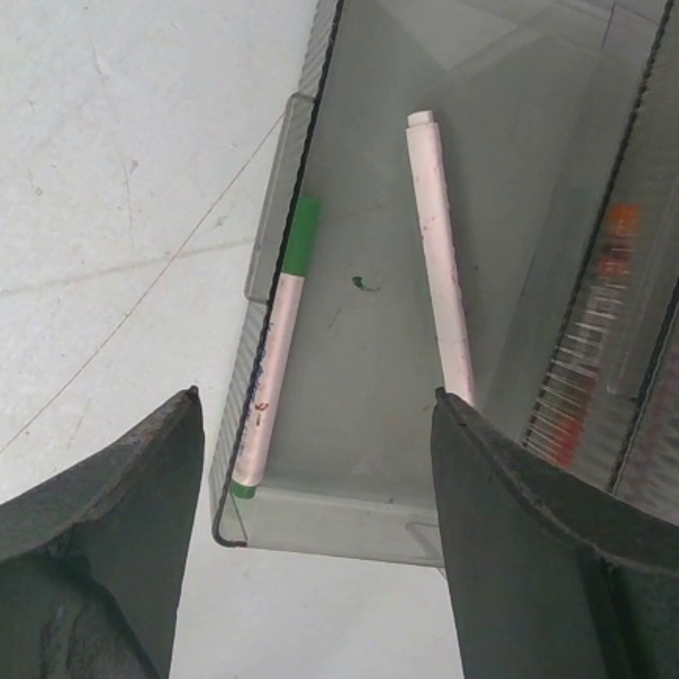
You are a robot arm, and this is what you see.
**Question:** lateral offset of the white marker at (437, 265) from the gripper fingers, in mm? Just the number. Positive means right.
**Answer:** 48

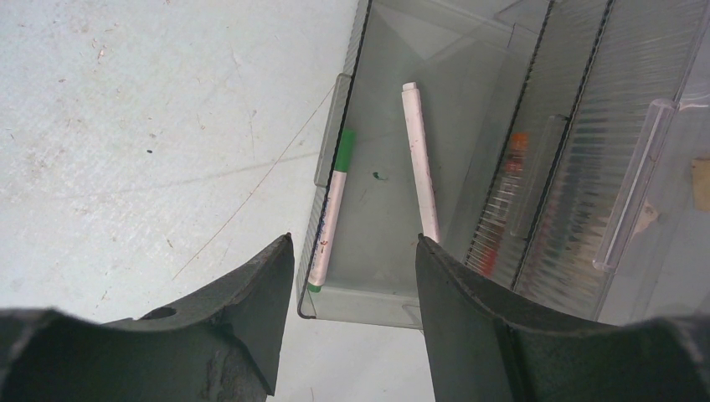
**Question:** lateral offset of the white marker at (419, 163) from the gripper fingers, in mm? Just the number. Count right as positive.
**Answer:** 48

